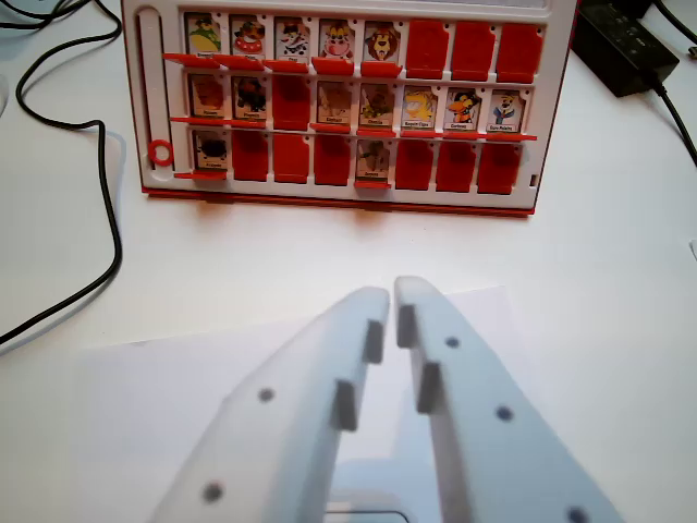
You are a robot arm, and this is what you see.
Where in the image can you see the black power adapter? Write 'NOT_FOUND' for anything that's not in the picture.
(x=626, y=44)
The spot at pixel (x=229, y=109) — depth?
roughly 10.9 inches
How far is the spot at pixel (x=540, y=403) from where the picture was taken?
roughly 9.4 inches
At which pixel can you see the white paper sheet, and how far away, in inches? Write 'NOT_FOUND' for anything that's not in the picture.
(x=163, y=381), 9.5 inches
